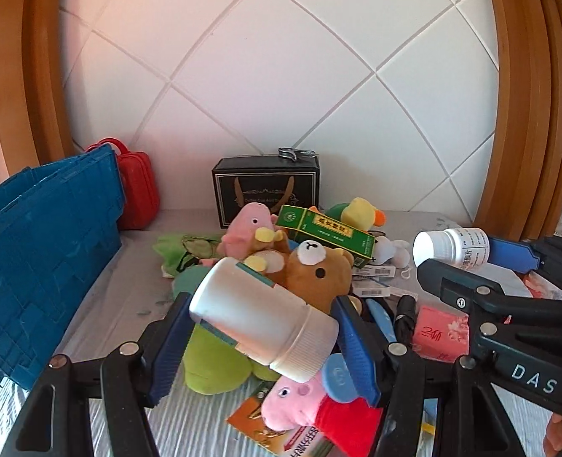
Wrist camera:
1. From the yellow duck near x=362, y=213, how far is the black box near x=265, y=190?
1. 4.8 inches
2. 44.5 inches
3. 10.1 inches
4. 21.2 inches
3. 10.1 inches
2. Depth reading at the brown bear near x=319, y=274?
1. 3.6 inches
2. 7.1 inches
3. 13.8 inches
3. 13.8 inches
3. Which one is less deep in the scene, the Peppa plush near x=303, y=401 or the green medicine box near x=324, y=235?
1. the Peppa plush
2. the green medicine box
1. the Peppa plush
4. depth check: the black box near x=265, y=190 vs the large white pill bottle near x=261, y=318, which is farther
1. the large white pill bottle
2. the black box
2. the black box
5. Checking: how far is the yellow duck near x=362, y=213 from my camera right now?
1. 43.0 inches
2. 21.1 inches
2. 21.1 inches
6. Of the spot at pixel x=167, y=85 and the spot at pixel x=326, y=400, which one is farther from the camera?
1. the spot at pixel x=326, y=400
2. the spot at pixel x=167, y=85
2. the spot at pixel x=167, y=85
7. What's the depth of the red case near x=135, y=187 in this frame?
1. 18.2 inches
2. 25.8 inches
2. 25.8 inches
